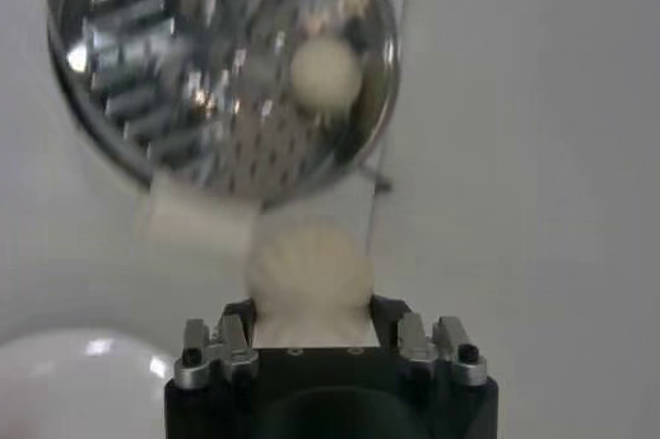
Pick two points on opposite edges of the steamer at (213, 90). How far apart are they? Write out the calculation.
True span ≈ 28.4 cm
Endpoints: (63, 90), (398, 90)
Span in pixels = 398 − 63 = 335 px
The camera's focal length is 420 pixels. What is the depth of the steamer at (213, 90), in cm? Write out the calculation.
Depth = focal length × true span ÷ span in pixels = 420 × 28.4 ÷ 335 = 35.6 cm
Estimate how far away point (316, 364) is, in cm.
15.8
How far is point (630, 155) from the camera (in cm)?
72.5
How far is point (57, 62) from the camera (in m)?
0.314
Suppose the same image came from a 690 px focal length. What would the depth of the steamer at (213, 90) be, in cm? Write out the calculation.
Depth = focal length × true span ÷ span in pixels = 690 × 28.4 ÷ 335 = 58.5 cm
